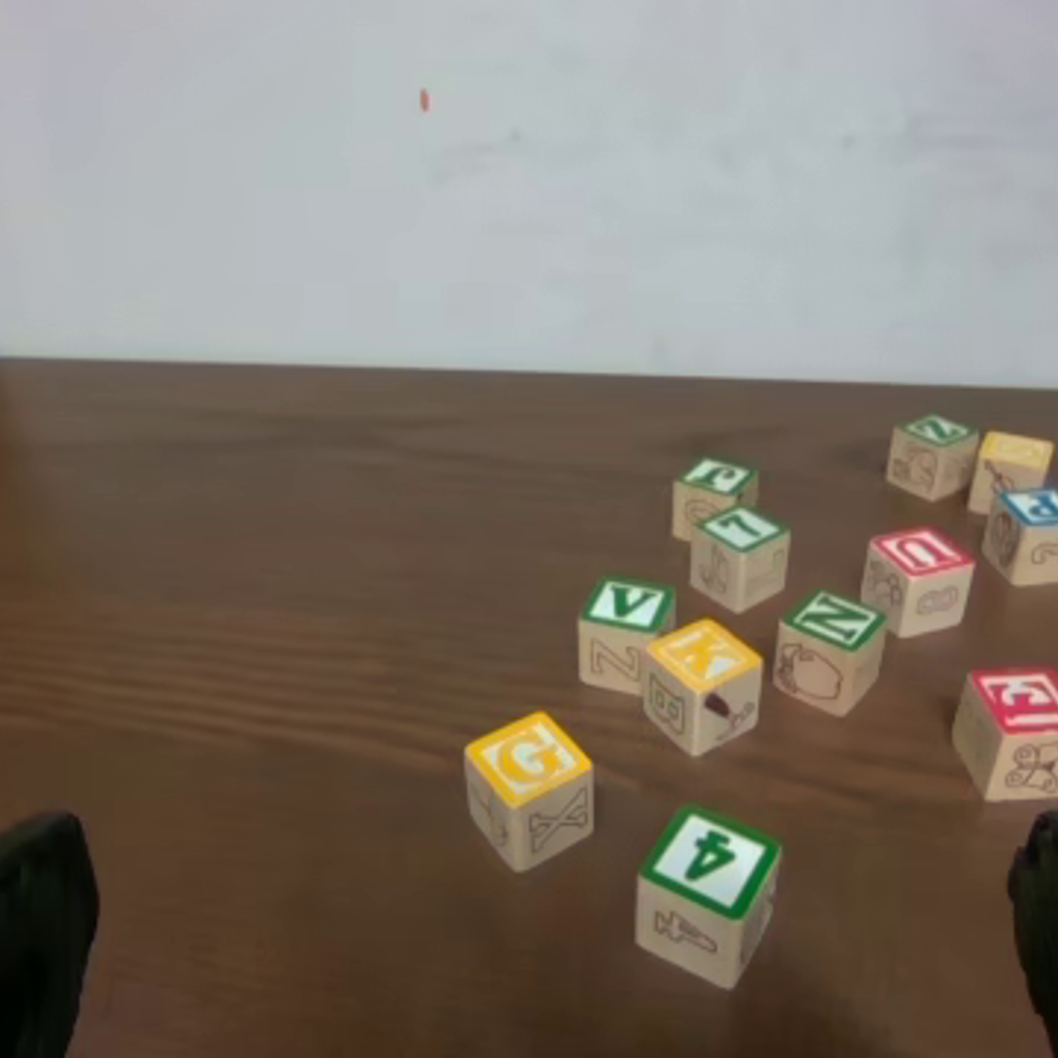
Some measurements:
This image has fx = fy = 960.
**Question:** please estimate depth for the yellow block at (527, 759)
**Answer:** about 28.9 cm

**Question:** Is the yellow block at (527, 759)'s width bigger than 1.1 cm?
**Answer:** yes

